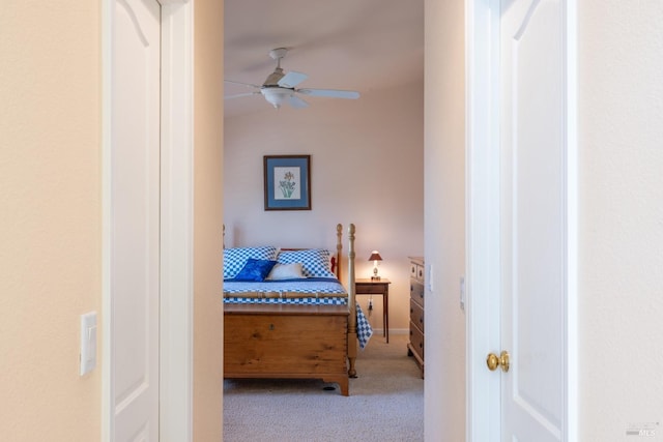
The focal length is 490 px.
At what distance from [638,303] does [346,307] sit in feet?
11.2

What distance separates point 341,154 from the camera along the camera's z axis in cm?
623

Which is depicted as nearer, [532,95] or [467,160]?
[532,95]

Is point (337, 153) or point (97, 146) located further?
point (337, 153)

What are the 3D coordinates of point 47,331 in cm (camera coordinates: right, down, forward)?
(-45, 17, 77)

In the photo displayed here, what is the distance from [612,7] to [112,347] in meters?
1.07

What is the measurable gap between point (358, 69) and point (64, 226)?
4.66m

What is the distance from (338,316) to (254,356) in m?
0.73

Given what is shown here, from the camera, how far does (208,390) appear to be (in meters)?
1.84

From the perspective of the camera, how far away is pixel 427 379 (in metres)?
2.21

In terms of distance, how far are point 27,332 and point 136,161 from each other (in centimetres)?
69

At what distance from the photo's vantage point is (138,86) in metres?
1.35

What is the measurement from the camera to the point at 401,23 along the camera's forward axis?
404cm

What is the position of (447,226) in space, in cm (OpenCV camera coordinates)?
(43, 2, 181)

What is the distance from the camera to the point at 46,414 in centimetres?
77

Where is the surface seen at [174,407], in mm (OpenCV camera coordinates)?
(-488, 579, 1521)

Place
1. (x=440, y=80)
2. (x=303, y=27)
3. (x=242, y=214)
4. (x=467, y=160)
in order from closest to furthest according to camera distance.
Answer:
1. (x=467, y=160)
2. (x=440, y=80)
3. (x=303, y=27)
4. (x=242, y=214)

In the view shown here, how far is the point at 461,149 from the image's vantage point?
5.24 feet

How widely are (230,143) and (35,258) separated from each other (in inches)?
223

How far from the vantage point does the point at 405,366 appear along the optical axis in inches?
184

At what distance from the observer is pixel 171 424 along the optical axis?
1.51 m

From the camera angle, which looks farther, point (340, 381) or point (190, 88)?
point (340, 381)

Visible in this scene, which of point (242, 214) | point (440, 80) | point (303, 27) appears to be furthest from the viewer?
point (242, 214)
